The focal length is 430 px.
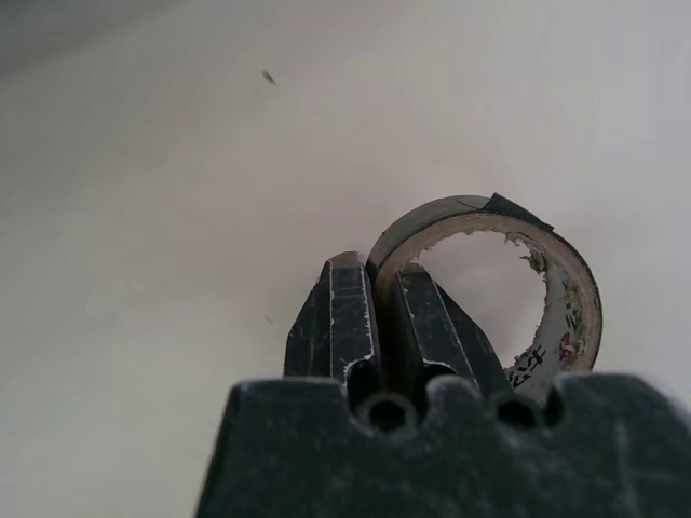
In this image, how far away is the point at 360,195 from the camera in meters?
0.11

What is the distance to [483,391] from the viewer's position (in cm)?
6.0

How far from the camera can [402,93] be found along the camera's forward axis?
0.383 ft

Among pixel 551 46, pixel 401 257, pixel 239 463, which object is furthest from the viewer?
pixel 551 46

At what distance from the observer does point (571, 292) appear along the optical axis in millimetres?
97

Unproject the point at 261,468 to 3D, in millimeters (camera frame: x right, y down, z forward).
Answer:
(-9, 24, 47)

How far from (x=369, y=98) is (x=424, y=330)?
0.07 m

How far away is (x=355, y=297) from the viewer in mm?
79

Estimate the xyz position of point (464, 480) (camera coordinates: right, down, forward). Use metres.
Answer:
(0.013, 0.024, 0.045)

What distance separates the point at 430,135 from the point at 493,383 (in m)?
0.07

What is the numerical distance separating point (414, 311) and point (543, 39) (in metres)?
0.10

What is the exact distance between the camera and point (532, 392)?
0.10m

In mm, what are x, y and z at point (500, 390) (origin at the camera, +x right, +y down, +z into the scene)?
(23, 20, 62)

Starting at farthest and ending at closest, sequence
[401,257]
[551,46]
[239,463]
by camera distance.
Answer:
[551,46], [401,257], [239,463]

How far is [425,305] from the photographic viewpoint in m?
0.08

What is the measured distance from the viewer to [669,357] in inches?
3.94

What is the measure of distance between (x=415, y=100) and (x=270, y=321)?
7.0 cm

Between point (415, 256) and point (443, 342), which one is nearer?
point (443, 342)

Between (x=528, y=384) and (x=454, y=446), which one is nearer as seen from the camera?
(x=454, y=446)

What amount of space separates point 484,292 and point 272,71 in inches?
3.09

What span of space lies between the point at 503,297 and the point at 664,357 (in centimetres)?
4.2

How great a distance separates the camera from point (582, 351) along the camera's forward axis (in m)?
0.10

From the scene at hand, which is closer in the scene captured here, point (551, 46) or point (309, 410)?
point (309, 410)
